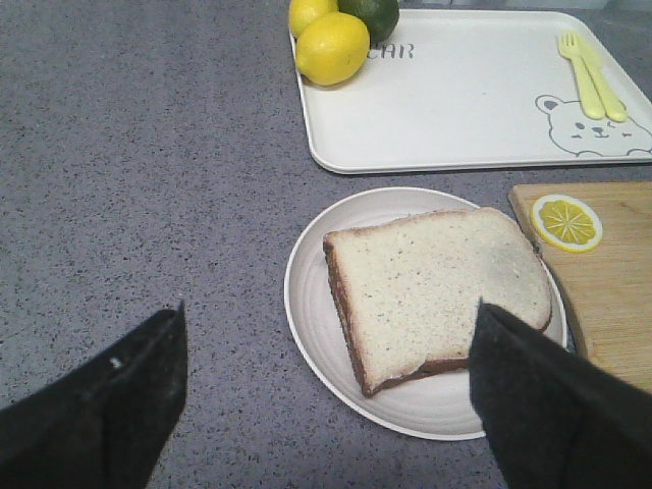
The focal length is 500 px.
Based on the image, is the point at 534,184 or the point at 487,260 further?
the point at 534,184

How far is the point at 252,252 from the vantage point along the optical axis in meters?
0.392

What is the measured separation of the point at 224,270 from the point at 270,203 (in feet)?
0.249

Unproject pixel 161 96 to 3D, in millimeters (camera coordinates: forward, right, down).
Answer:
(497, -164, -124)

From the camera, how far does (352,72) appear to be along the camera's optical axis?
0.519 m

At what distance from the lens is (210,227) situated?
40.3 centimetres

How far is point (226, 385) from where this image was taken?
0.326 meters

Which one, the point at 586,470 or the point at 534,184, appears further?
the point at 534,184

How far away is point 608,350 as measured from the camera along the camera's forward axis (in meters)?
0.349

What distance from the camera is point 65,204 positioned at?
1.328 feet

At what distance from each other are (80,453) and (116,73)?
0.510 meters

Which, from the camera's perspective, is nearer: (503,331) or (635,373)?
(503,331)

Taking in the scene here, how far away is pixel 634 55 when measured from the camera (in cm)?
62.8

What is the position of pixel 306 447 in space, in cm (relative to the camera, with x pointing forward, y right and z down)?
(30.8, -1.3, 13.8)

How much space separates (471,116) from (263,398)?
35.2 cm

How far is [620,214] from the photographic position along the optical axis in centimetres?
43.2

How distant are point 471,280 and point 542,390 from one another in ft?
0.848

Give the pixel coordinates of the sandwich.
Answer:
[438, 290]
